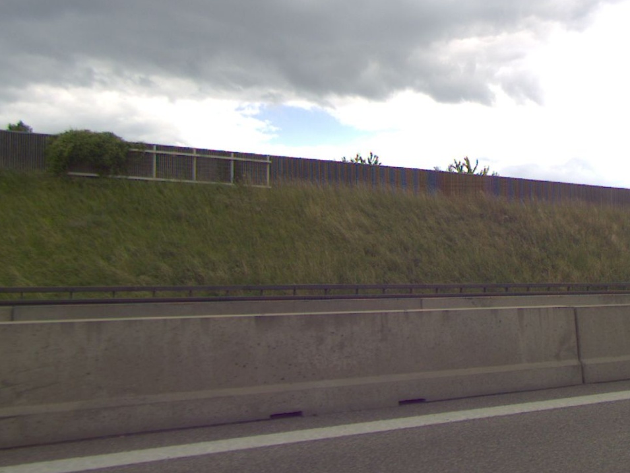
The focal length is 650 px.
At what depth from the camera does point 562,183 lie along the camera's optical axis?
4717 centimetres

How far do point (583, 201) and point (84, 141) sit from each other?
34370mm

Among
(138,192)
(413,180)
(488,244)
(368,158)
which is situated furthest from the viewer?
(368,158)

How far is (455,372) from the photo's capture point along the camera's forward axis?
664cm

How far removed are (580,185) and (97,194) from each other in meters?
33.7

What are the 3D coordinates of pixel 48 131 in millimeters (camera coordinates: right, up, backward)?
(-13044, 5045, -35764)

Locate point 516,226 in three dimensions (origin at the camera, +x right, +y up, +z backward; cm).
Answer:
(1308, 64, -4084)

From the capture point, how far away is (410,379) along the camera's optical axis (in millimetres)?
6464

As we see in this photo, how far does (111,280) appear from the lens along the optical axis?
28.9 metres

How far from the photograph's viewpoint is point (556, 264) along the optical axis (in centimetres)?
3701

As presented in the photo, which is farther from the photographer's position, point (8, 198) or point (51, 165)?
point (51, 165)

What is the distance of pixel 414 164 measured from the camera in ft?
140

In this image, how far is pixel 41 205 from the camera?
3256cm

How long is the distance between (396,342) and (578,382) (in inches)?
91.3

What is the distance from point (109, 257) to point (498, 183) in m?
26.7

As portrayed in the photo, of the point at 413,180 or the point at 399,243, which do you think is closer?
the point at 399,243

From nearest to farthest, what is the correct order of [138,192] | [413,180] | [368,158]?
[138,192], [413,180], [368,158]

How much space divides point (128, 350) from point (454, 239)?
110ft

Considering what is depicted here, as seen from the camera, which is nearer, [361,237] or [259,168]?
[361,237]

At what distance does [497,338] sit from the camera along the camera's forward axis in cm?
696

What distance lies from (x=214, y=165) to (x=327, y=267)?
10116 millimetres

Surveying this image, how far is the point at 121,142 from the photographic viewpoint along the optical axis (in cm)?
3636

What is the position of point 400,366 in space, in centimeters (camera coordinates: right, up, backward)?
(87, -126, -648)
